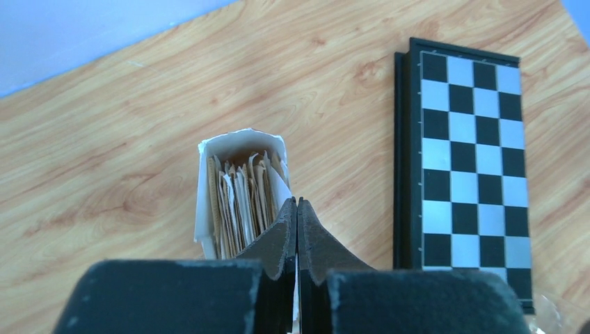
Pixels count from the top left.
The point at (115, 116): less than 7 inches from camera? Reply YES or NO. NO
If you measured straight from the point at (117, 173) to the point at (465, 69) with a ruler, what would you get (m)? 0.416 meters
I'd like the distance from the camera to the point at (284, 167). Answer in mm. 216 millimeters
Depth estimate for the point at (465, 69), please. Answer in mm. 368 millimeters
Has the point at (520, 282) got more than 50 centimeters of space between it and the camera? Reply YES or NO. NO
